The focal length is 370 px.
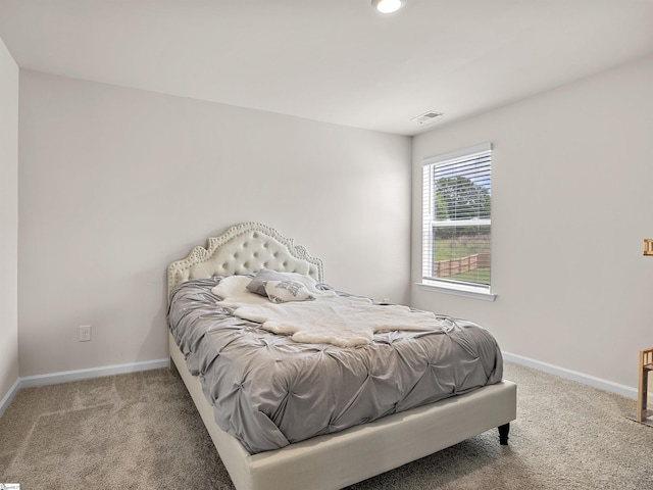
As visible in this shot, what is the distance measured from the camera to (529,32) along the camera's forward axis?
2230 mm

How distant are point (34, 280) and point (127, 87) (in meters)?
1.68

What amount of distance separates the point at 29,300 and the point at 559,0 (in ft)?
12.8

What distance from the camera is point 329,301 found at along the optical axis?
111 inches

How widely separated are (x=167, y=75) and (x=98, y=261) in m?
1.57

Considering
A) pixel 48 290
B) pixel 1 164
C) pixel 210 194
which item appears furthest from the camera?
pixel 210 194

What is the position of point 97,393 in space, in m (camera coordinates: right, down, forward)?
(-1.63, 1.05, 2.65)

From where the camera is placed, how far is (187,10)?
205 cm

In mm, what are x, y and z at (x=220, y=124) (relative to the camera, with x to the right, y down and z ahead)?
(-976, -1118, 3449)

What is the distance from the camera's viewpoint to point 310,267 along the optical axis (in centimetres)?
383

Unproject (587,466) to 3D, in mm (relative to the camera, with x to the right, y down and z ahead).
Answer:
(1267, 1074, 1813)

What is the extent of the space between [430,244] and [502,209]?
105 centimetres

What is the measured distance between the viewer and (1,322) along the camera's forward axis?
7.75 ft

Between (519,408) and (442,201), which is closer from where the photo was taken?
(519,408)

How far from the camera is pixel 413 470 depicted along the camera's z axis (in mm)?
1782

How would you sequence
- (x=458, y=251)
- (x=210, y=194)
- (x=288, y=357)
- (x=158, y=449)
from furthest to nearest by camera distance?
(x=458, y=251) > (x=210, y=194) > (x=158, y=449) > (x=288, y=357)

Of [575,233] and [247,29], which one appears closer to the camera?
[247,29]

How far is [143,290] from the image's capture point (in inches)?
124

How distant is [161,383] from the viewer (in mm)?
2842

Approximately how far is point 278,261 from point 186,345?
5.03 feet

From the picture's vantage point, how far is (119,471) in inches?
69.5

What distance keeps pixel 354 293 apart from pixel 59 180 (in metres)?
2.92
